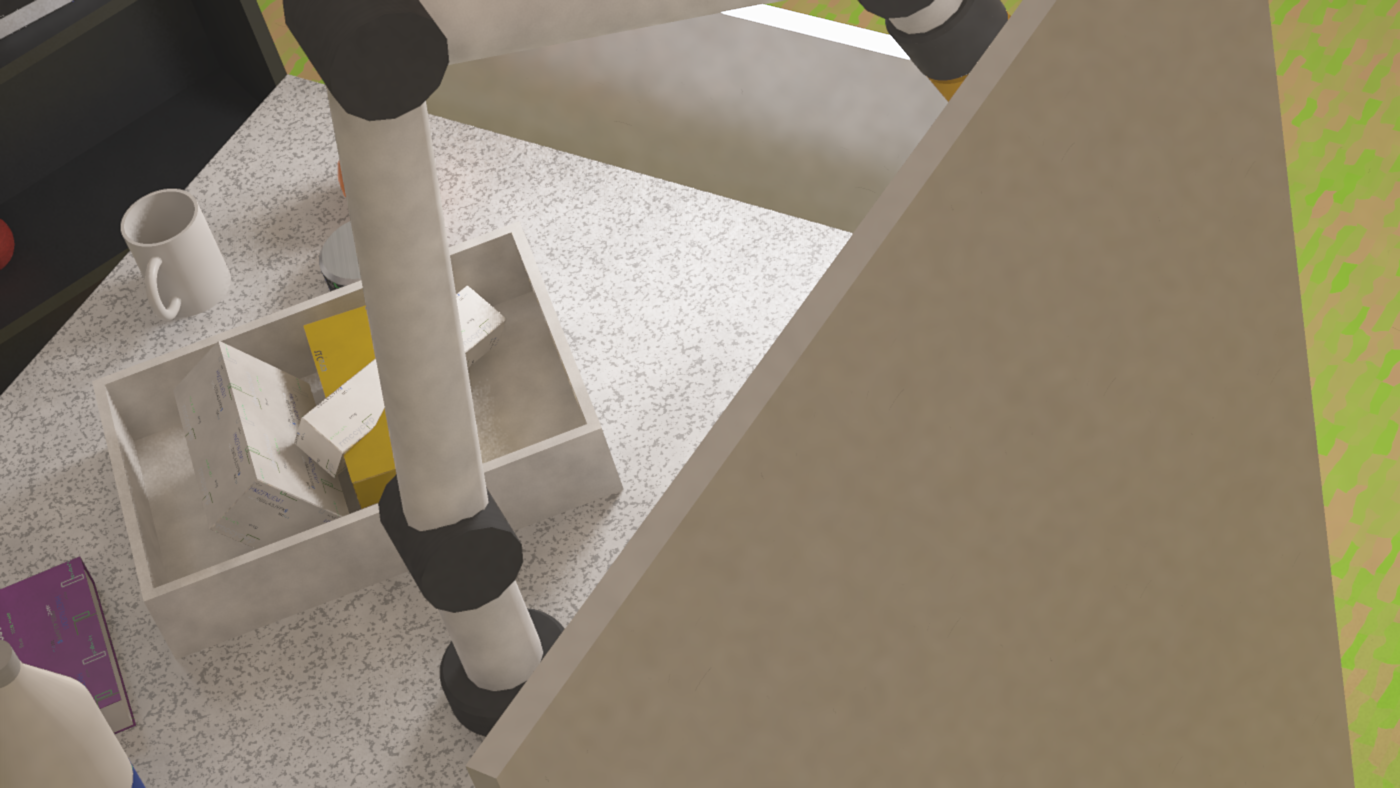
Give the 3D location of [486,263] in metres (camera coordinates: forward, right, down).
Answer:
(2.652, -0.180, -0.110)

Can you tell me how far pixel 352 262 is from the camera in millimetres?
2713

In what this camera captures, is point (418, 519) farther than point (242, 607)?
No

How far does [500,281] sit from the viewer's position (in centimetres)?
267.0

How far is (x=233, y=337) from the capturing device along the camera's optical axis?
262.5 centimetres

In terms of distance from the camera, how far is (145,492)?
2.619 metres

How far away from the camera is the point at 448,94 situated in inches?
117.26

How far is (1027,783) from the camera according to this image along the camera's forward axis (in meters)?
2.216

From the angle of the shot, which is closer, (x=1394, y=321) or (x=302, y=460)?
(x=302, y=460)

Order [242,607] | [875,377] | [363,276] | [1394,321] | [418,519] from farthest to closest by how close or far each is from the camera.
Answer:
[1394,321], [242,607], [418,519], [363,276], [875,377]

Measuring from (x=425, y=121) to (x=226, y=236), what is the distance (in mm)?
854

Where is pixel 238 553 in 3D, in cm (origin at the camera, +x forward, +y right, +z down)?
(255.6, -37.4, 12.9)

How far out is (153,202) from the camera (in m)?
2.752

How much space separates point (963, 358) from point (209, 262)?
0.999m

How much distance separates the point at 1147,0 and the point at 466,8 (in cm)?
43.9

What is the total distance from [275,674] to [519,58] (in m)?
0.684

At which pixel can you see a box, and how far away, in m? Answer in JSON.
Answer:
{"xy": [253, 449], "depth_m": 2.476}

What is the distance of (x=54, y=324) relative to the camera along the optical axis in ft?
12.203
